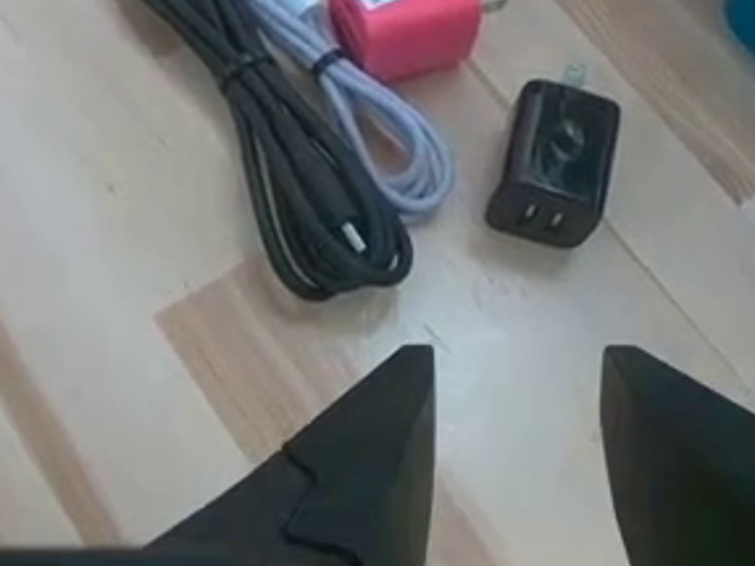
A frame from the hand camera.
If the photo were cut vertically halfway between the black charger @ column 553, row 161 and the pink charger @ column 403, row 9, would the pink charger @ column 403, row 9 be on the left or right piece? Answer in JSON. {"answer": "left"}
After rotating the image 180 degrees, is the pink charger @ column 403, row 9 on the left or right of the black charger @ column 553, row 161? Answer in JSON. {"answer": "right"}
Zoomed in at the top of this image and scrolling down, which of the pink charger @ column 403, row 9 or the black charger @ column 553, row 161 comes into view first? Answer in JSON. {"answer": "the pink charger"}
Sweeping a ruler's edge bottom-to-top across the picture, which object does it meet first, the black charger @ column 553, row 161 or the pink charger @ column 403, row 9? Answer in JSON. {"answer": "the black charger"}
